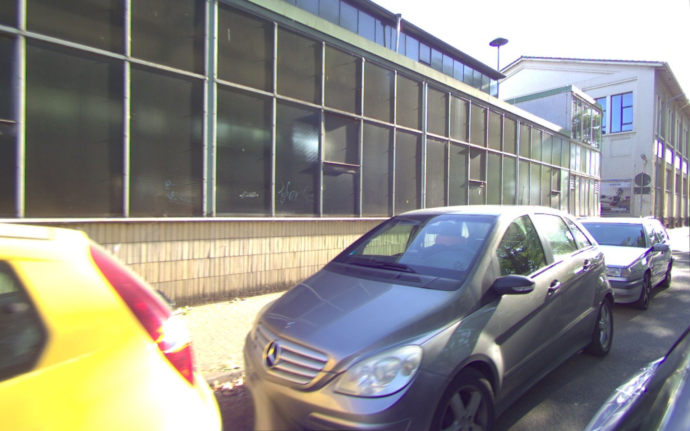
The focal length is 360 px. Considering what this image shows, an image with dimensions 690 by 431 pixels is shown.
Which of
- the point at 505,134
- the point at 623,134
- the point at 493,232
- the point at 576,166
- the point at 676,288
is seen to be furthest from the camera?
the point at 623,134

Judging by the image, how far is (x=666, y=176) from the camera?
27625 millimetres

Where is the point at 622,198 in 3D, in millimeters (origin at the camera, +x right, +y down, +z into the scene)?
(20254, -902, 25636)

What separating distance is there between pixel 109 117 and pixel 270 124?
2241mm

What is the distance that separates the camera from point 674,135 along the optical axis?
1179 inches

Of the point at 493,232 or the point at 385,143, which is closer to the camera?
the point at 493,232

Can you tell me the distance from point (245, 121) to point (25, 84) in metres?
2.50

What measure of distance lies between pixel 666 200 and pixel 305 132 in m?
33.6

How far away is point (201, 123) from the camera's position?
499cm

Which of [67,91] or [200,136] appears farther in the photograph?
[200,136]

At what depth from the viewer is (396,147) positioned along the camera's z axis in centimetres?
769

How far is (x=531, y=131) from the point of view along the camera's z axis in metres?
12.1

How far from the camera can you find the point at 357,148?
696 centimetres

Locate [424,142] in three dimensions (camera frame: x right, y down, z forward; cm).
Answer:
(196, -155, 830)

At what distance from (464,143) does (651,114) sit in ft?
78.1

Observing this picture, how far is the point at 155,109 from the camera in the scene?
15.2 feet

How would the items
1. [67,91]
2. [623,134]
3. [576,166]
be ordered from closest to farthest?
[67,91] < [576,166] < [623,134]

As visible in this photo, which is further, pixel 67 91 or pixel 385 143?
pixel 385 143

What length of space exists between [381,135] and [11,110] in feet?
18.7

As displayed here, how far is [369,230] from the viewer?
364cm

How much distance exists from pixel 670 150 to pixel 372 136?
108 feet

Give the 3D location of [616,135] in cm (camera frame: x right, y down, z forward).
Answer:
(2009, -529, 2599)

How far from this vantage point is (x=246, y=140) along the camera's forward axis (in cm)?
548
